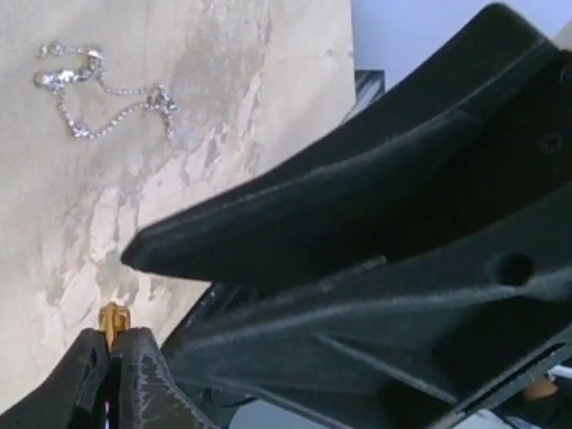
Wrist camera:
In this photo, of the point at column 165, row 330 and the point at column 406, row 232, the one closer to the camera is the point at column 406, row 232.
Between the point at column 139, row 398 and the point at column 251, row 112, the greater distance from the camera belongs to the point at column 251, row 112.
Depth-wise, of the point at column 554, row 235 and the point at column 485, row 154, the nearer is the point at column 554, row 235.
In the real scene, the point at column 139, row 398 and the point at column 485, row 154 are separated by 5 inches, point to point.
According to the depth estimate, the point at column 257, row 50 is 20 inches from the camera.
